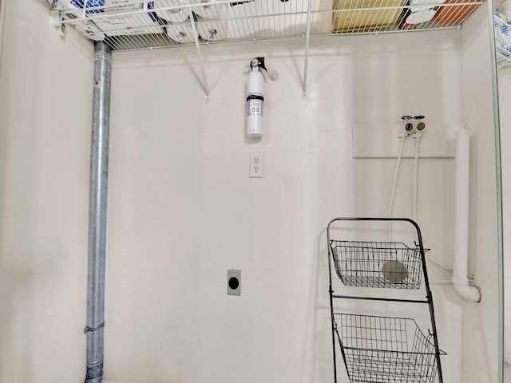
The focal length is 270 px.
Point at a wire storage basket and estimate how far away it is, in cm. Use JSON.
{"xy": [377, 264], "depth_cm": 120.8}
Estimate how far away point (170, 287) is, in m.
1.32
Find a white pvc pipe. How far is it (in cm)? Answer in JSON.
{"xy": [463, 218], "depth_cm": 108.1}
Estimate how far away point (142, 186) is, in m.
1.36
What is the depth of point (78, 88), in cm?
126.0
